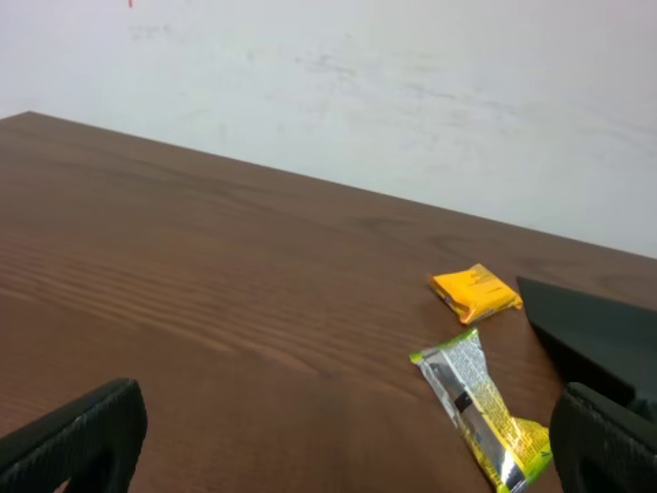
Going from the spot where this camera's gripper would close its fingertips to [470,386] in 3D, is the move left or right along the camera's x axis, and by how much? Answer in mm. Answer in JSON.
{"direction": "right", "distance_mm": 93}

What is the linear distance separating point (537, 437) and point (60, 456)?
26.5 centimetres

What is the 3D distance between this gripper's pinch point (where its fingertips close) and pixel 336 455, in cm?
19.9

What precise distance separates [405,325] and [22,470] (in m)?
0.342

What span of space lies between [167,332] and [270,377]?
0.282ft

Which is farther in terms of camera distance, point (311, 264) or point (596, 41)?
point (596, 41)

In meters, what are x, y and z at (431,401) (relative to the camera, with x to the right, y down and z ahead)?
(0.075, 0.112, 0.318)

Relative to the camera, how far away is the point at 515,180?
602 millimetres

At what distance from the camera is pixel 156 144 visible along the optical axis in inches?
24.98

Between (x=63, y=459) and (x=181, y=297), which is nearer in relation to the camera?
(x=63, y=459)

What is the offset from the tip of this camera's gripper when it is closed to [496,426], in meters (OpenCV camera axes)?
(0.100, 0.076, 0.172)

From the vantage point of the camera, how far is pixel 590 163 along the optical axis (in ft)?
1.876

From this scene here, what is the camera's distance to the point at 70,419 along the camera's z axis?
0.244 feet

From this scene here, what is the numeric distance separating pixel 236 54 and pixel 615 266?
569 millimetres

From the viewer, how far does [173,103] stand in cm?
65.5

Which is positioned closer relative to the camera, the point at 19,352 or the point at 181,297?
the point at 19,352

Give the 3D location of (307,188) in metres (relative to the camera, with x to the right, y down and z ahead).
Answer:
(-0.027, -0.077, 0.593)

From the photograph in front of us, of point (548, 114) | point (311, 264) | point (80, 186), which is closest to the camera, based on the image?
point (311, 264)

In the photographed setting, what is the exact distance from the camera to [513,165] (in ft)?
1.947

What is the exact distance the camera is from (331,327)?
0.369 metres

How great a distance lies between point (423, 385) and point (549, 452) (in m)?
0.095

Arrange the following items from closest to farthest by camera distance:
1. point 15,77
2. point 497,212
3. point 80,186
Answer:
point 80,186, point 497,212, point 15,77

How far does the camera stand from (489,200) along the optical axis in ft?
2.042

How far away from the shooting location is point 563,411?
0.295ft

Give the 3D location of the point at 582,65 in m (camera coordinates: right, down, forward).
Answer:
(0.308, -0.220, 0.523)

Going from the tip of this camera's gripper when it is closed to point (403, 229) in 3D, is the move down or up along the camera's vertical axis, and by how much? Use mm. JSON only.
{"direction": "up", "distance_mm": 55}

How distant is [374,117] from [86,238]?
1.248ft
